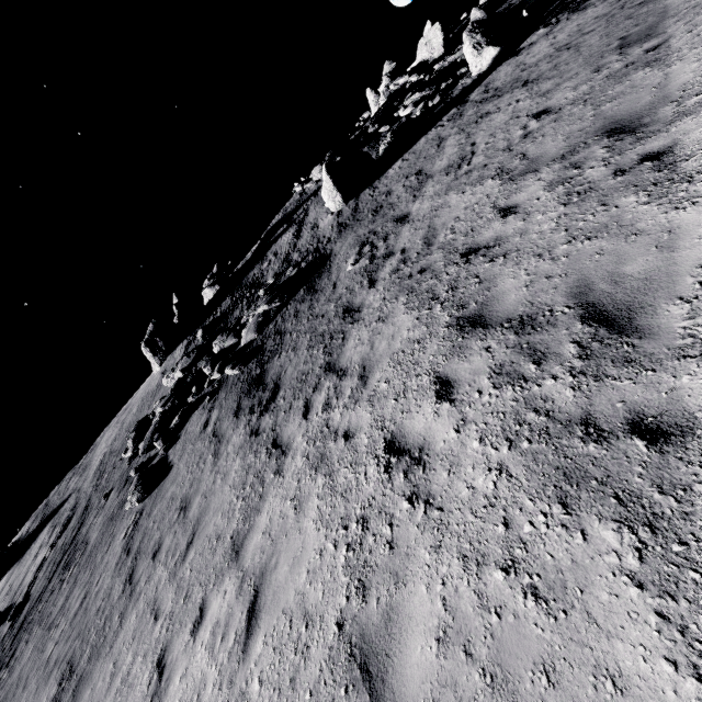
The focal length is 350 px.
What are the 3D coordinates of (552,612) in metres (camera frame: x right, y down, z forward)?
(1.35, 1.76, 2.36)

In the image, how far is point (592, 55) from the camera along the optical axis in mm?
8648

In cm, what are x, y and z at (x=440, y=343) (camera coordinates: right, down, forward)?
(138, -11, 543)

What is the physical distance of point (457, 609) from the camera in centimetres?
284

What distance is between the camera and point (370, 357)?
7.13m

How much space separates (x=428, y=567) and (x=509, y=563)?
820 millimetres

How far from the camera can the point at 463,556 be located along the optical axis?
3072 mm

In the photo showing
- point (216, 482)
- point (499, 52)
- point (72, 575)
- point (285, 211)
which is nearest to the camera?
point (216, 482)

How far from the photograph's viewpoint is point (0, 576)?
2084 centimetres

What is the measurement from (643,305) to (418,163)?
1299 centimetres

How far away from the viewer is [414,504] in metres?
3.87

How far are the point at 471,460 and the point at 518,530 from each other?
2.82ft

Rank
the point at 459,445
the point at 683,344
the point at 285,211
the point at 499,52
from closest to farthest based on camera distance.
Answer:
the point at 683,344
the point at 459,445
the point at 499,52
the point at 285,211

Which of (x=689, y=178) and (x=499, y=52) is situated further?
(x=499, y=52)

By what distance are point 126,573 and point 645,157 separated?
47.0 feet

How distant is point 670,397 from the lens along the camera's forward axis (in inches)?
104

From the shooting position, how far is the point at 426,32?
89.8 feet

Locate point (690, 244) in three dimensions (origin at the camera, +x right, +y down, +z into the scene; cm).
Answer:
(324, -102, 335)

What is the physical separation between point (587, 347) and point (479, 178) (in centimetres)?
693

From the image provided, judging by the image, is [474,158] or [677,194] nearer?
[677,194]

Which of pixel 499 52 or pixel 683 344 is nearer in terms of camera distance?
pixel 683 344

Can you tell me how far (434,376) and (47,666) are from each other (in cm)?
1347

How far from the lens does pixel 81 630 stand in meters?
9.53
